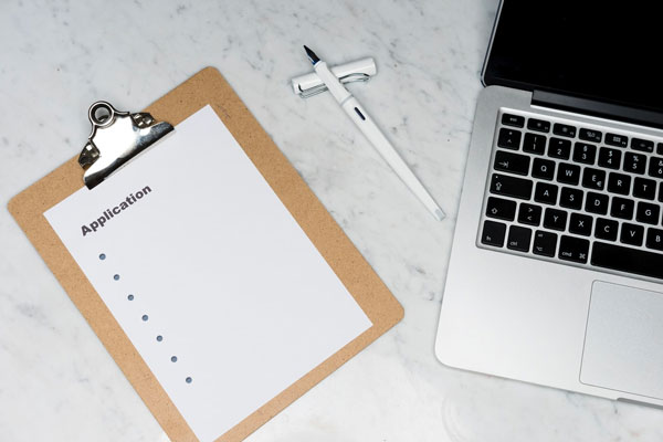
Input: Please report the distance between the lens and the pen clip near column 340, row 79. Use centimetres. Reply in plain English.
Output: Roughly 72.0 centimeters.
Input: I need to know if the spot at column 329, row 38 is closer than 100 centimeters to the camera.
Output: yes
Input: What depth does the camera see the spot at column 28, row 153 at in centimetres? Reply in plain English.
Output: Its depth is about 71.4 centimeters.
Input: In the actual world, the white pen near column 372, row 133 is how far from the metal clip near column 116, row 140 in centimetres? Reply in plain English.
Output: It comes to 18.6 centimeters.
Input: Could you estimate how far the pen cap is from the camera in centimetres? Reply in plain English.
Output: Around 71.5 centimeters.
